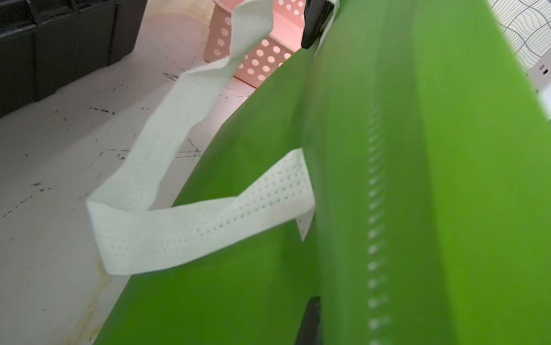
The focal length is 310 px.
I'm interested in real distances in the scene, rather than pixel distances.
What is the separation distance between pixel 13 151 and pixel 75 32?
0.315ft

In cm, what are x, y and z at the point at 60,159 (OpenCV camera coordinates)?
(-16.8, -1.2, 28.5)

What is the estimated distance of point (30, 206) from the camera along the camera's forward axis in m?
0.262

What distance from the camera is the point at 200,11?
0.449 m

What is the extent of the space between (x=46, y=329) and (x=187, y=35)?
0.315 m

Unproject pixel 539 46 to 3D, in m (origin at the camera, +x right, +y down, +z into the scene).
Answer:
(0.622, -0.275, 0.621)

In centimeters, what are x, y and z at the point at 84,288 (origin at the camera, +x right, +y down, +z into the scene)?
(-12.7, 7.2, 25.1)

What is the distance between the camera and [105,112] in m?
0.320

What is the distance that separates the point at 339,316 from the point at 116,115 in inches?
12.18

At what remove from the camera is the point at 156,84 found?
357 mm

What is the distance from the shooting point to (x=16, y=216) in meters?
0.256

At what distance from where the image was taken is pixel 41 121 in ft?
0.958

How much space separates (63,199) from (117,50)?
14.1cm

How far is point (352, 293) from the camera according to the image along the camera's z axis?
0.068 metres

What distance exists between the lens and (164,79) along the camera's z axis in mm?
365

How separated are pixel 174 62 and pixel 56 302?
0.246 meters

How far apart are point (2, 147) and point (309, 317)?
28.5cm

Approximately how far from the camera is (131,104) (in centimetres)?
33.4
